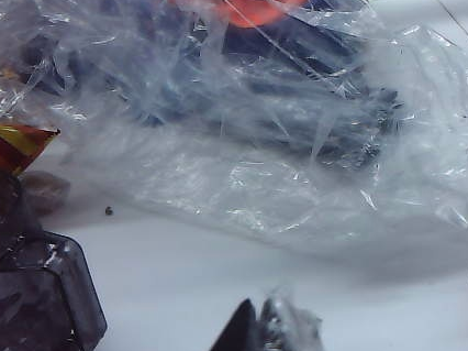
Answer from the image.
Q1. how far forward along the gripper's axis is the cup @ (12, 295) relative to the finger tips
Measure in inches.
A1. approx. 3.3 inches

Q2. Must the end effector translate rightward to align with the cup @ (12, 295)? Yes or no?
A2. no

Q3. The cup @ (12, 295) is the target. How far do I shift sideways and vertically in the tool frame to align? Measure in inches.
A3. left 4.9 inches and down 4.3 inches

